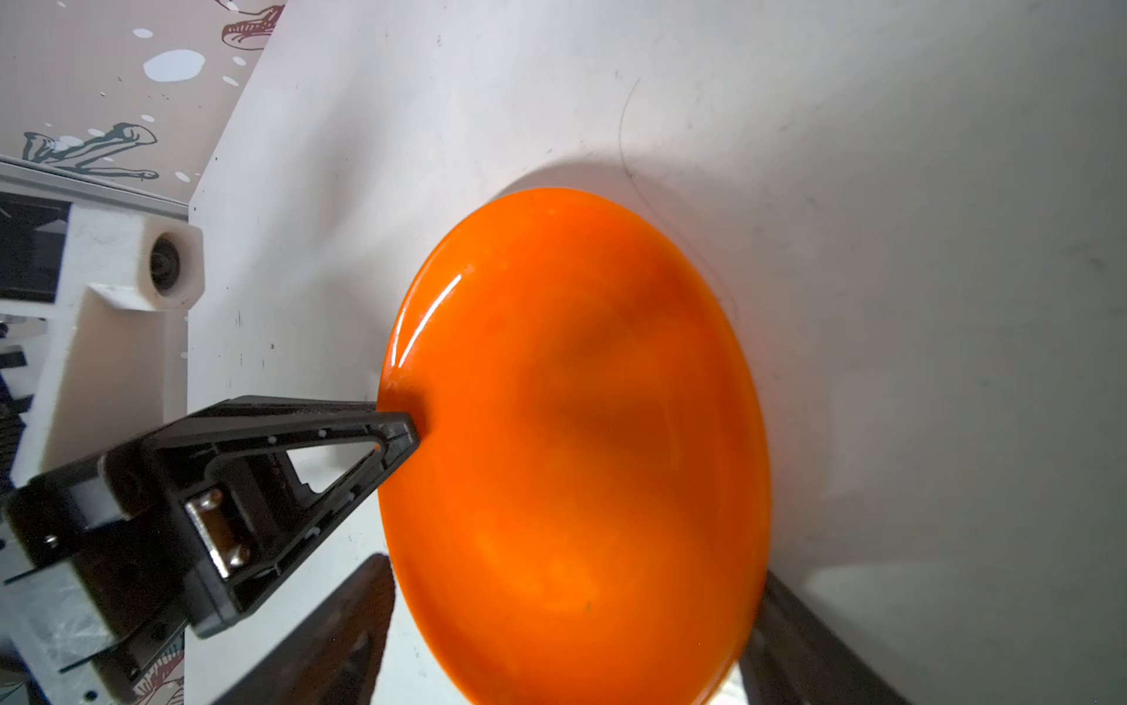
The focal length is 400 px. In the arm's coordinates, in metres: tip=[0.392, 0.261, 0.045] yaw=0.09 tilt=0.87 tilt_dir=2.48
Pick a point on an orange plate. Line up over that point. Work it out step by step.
Orange plate: pixel (577, 503)
Where the gripper would land: (611, 542)
Gap right in the picture ~ -0.011 m
Gap up in the picture ~ 0.009 m
Picture right, in the arm's axes = (cos(yaw), sin(yaw)) = (cos(0.09), sin(0.09)) = (0.996, 0.090)
Picture up, in the arm's axes = (-sin(yaw), cos(yaw)) = (-0.090, 0.996)
Move = gap right * picture right + gap up * picture up = -0.011 * (0.996, 0.090) + 0.009 * (-0.090, 0.996) = (-0.012, 0.008) m
New position = tip + move = (0.392, 0.261) + (-0.012, 0.008) = (0.380, 0.269) m
Length of the move = sqrt((-0.012)**2 + 0.008**2) = 0.014 m
Lined up before moving (within 0.02 m)? 0.014 < 0.02, so yes
